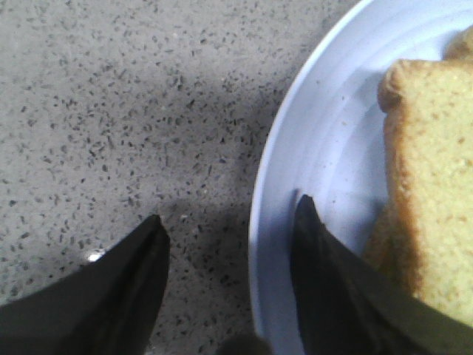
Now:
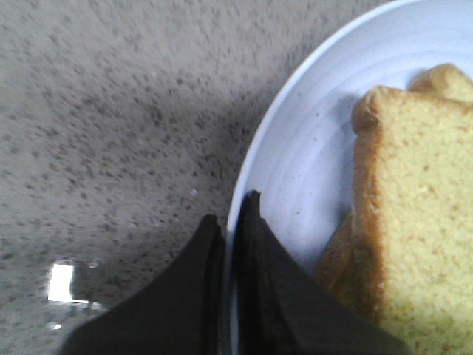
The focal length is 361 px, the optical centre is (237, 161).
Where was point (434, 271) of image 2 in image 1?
out of view
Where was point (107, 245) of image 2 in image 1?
[131, 220]
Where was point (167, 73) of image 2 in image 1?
[186, 31]
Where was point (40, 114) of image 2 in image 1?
[53, 82]
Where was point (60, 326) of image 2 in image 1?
hidden
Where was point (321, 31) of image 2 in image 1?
out of view
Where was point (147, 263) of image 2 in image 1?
[175, 238]
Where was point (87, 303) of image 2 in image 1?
hidden
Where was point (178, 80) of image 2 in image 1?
[199, 38]
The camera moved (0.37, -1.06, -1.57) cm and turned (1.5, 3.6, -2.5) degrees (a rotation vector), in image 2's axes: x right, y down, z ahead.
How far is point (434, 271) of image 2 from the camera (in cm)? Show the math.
In image 1: out of view, so can't triangulate
Depth by eye ≈ 13.9 cm
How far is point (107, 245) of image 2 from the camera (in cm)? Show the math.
In image 1: (131, 220)
Lens distortion: small
With the camera's turn undone = (131, 220) rotated by (-1.5, -3.6, 2.5) degrees = (103, 226)
Shift in y = 226 - 245 = -19 px
Pixels from centre = 226 - 161 = 65 px
Depth = (focal length * move down - pixels from centre * move ahead) / shift = (361 * (-1.06) - 65 * (-1.57)) / (-19) = (-382.66 - (-102.05)) / (-19) = -280.61 / (-19) = 14.8 cm
